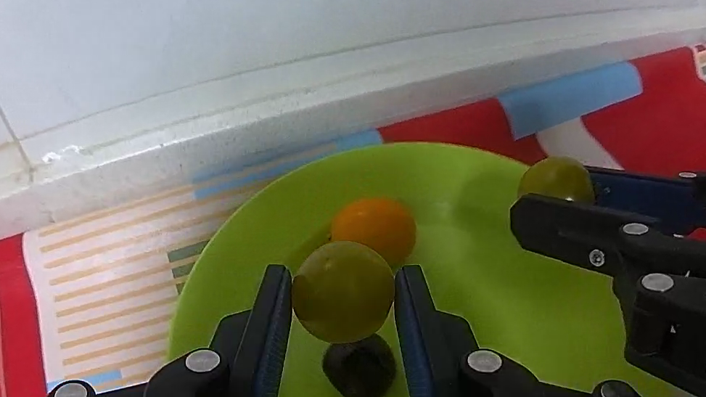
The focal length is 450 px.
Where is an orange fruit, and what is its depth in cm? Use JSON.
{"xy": [374, 227], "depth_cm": 18.9}
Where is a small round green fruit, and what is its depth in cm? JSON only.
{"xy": [343, 289], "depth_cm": 11.2}
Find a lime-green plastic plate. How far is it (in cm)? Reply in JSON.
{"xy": [493, 311], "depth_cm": 18.7}
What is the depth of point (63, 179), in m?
0.192
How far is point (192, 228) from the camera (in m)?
0.209
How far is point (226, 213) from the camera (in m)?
0.214
